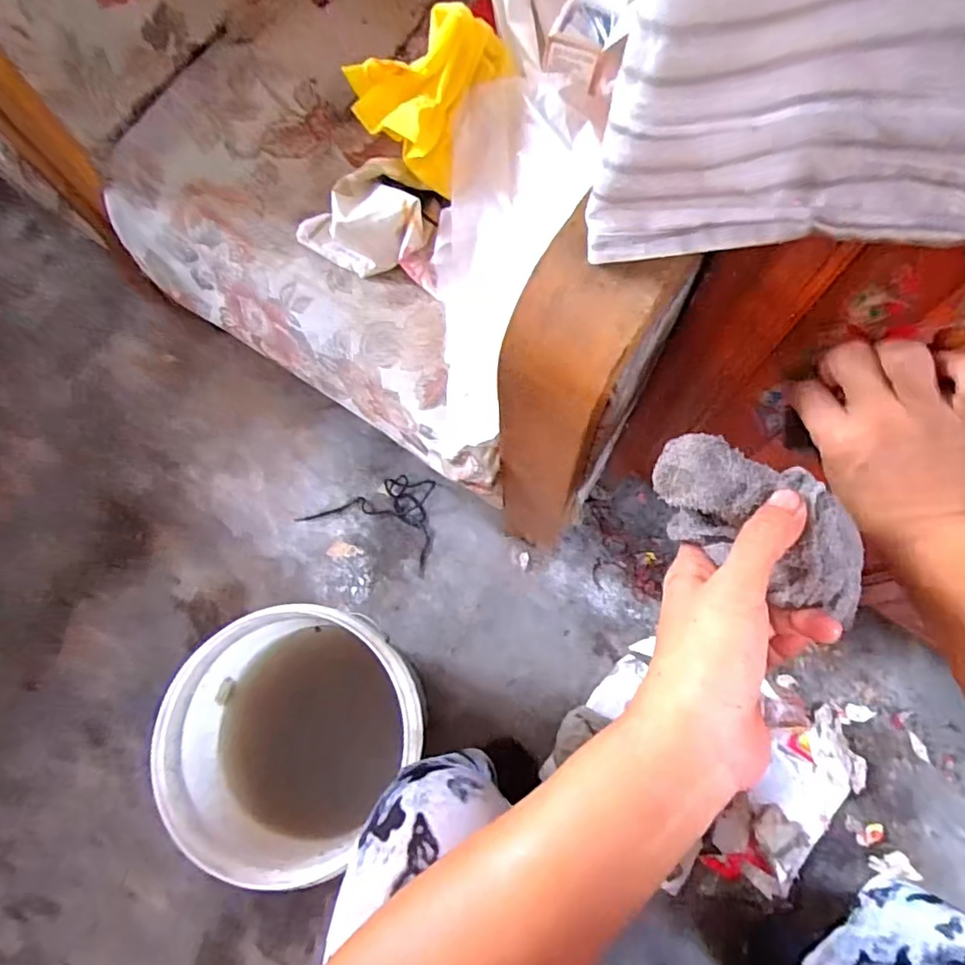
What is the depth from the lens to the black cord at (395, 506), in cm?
88.7
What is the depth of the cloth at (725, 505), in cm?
29.6
